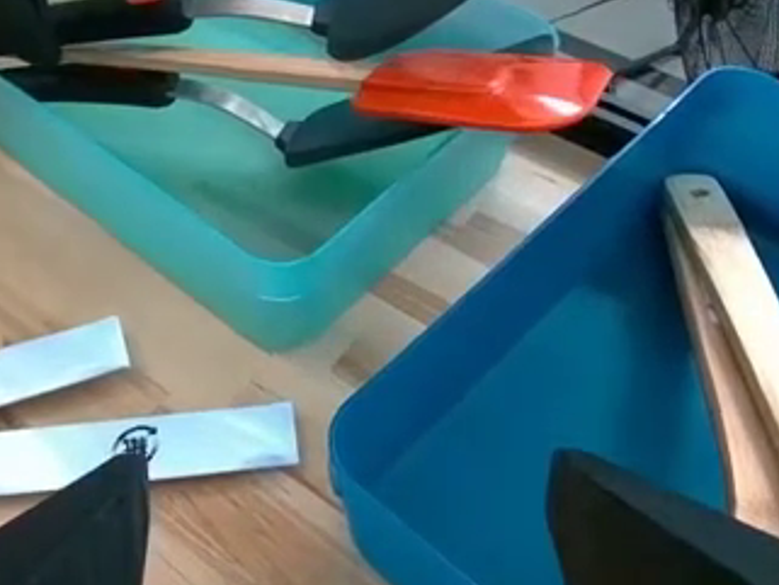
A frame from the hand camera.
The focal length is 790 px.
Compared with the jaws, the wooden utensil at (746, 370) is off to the right.
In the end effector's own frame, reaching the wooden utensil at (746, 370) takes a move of 141 mm right, 43 mm down and 148 mm forward.
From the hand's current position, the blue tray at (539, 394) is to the right.
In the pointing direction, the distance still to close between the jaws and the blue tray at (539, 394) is 194 mm.
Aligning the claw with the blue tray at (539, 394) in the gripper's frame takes 89 mm right and 73 mm down.
